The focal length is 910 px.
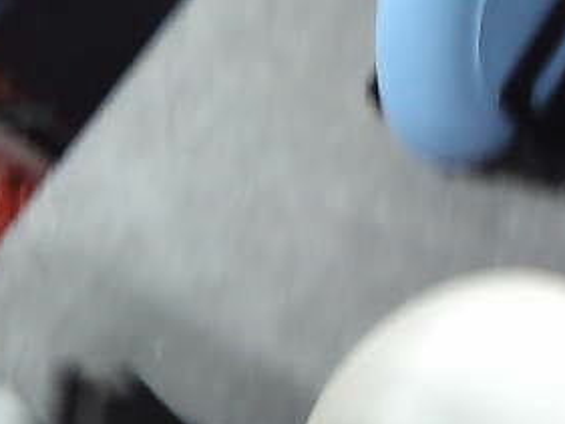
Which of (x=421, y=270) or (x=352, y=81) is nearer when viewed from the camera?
(x=421, y=270)

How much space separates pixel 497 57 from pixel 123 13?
141.1 centimetres

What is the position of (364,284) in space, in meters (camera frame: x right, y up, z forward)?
(0.049, -0.043, 0.549)

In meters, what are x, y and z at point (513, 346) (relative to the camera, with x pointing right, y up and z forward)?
(0.113, -0.066, 0.434)

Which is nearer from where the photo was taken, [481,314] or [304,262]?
[481,314]

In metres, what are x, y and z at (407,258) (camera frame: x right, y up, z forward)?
(0.073, -0.027, 0.537)

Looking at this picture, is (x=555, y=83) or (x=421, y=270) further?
(x=421, y=270)

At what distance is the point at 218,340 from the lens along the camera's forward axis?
613 millimetres

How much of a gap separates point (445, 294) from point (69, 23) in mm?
1385

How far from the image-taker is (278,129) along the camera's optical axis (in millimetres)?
711

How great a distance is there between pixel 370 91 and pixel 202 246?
22.6 centimetres

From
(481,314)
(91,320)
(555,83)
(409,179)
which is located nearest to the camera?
(481,314)

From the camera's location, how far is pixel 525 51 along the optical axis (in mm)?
452

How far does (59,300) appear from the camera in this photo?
780 millimetres

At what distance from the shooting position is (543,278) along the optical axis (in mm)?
459

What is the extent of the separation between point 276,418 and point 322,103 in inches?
10.15

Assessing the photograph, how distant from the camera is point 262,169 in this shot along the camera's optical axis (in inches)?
27.26

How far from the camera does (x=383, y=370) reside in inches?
18.70

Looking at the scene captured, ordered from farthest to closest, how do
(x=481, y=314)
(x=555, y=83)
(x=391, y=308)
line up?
(x=391, y=308)
(x=555, y=83)
(x=481, y=314)

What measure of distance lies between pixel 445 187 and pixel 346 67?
181 mm

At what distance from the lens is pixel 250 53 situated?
809 mm

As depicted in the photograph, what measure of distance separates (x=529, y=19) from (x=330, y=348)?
0.720 ft

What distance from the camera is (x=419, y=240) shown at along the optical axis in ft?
1.769
